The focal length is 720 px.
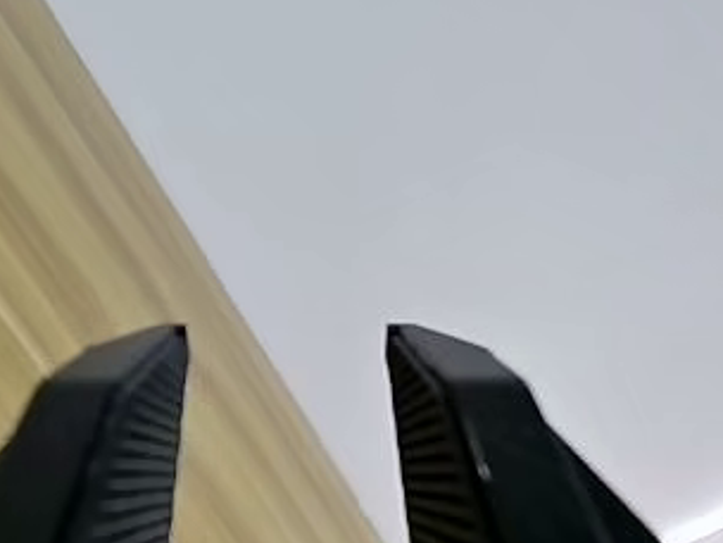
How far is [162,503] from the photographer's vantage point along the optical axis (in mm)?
76

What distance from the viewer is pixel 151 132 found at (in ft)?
1.952

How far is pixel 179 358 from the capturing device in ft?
0.287

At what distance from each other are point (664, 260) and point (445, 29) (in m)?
0.298

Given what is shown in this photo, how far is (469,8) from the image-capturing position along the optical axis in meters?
0.617

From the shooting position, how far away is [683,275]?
738 mm

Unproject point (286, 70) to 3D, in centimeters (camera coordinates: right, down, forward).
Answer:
(-6.3, -16.8, 60.5)

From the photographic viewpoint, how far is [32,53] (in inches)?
19.50

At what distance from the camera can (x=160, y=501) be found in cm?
7.5

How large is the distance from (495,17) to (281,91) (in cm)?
18.0

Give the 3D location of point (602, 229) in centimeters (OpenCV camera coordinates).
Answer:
(21.1, -3.7, 70.6)

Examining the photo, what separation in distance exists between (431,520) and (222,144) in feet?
1.863

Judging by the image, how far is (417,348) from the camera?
3.39 inches

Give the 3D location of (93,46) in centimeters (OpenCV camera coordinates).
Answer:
(-21.6, -18.4, 56.4)

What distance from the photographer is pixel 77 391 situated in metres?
0.067
